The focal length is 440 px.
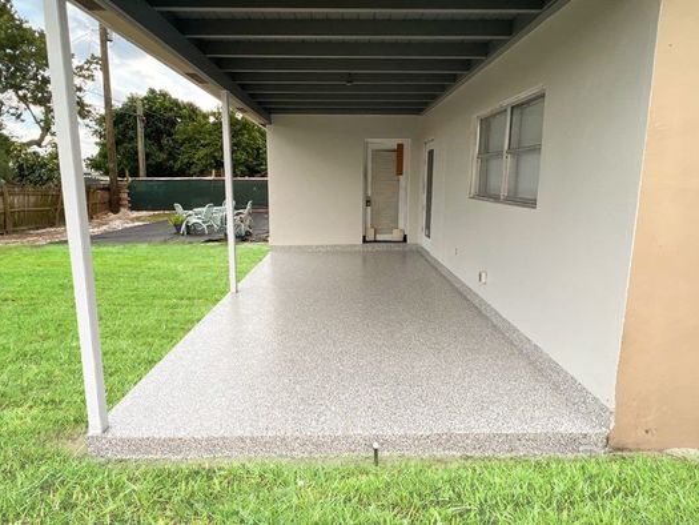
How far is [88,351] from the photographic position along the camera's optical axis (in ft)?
7.42

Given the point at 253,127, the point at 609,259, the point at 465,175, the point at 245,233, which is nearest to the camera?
the point at 609,259

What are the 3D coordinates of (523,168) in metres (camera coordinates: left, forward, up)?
(-1.48, 3.81, 0.80)

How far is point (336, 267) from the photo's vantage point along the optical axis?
6.81 m

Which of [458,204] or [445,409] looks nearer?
[445,409]

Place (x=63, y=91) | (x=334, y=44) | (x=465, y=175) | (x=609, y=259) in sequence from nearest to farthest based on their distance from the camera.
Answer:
(x=63, y=91)
(x=609, y=259)
(x=334, y=44)
(x=465, y=175)

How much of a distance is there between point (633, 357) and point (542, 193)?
140cm

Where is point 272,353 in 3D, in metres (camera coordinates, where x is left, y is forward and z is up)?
(0.60, 3.40, -0.71)

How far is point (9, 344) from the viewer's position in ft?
11.9

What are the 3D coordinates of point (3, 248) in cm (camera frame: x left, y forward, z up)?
(714, 888, 29)

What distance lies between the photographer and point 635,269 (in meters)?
2.22

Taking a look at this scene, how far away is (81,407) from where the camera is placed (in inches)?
106

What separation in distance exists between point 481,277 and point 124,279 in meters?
4.85

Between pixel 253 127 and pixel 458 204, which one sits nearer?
pixel 458 204

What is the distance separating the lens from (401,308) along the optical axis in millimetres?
4649

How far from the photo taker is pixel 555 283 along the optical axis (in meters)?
3.07

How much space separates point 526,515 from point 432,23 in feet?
10.5

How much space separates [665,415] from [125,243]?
408 inches

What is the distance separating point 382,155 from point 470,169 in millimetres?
3869

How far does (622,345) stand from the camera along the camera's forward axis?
7.58 ft

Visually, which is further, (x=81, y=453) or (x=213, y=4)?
(x=213, y=4)

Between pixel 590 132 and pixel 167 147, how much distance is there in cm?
2738

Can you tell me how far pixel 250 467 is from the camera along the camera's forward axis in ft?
7.12
